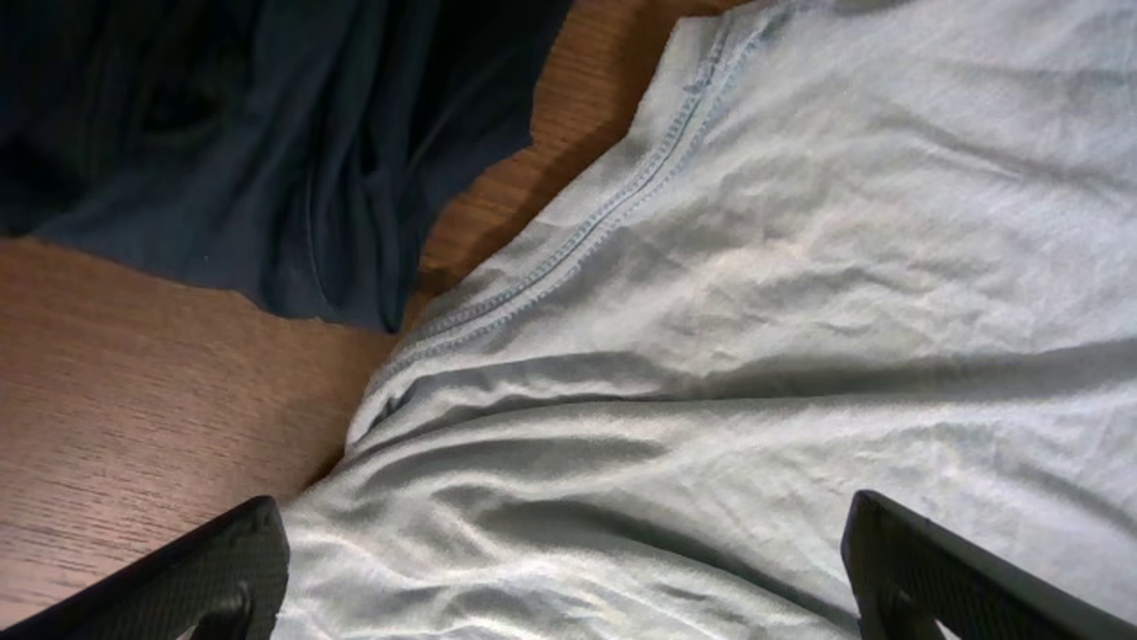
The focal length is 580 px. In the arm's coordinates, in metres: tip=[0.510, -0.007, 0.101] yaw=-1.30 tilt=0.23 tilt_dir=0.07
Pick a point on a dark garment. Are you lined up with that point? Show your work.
Dark garment: pixel (246, 139)
Going straight down, the gripper lands at: (553, 351)
Error right in the picture ≈ -0.075 m
Error up in the picture ≈ 0.065 m
Picture right, in the arm's axes = (cos(yaw), sin(yaw)) = (cos(-1.30), sin(-1.30)) = (0.267, -0.964)
Picture up, in the arm's axes = (-sin(yaw), cos(yaw)) = (0.964, 0.267)
Move = error right × picture right + error up × picture up = -0.075 × (0.267, -0.964) + 0.065 × (0.964, 0.267) = (0.043, 0.090) m
Goal = tip + move = (0.510, -0.007) + (0.043, 0.090) = (0.553, 0.083) m
Distance to move = √(0.043² + 0.090²) = 0.100 m
Lined up (within 0.02 m)? 0.100 ≥ 0.02, so no
